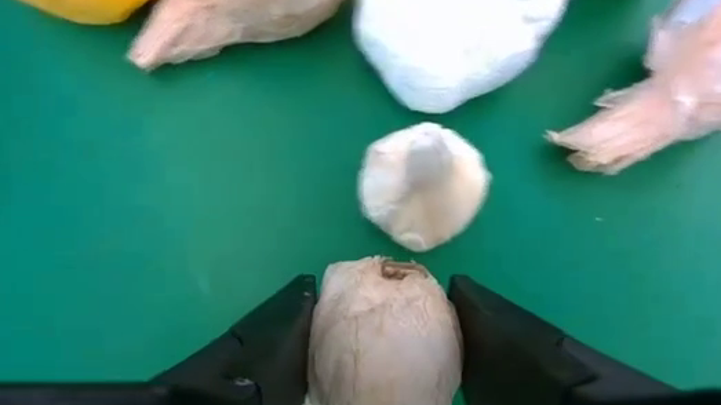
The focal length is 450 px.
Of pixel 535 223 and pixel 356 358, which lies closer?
pixel 356 358

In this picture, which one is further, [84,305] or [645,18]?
[645,18]

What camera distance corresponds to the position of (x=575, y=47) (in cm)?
14.3

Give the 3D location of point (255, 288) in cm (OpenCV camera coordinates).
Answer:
(-2.9, 2.4, 12.1)

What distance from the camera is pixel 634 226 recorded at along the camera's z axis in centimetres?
13.0

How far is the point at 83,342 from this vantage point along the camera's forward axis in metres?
0.116

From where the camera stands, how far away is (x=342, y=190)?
0.422 feet

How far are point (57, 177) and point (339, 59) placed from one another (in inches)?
3.56

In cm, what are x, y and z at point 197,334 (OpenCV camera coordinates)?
(-4.4, 3.5, 11.7)

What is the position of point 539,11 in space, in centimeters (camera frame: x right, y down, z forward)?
(4.6, -4.9, 11.6)

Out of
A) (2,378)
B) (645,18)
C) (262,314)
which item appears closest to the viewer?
(262,314)

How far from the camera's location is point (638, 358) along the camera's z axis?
12.1 cm

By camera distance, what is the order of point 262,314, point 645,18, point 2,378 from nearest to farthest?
point 262,314, point 2,378, point 645,18

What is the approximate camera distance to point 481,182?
11.5 centimetres

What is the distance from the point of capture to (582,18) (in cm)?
14.6

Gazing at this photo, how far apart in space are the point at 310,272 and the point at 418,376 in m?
0.048

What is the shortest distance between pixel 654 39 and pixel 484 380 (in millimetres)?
108

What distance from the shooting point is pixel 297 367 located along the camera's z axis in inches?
2.51

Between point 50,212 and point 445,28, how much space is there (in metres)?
0.121

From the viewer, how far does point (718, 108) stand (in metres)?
0.115

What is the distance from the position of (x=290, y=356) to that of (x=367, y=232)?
65 millimetres

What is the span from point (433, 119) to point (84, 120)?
0.343 ft

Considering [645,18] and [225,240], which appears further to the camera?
[645,18]
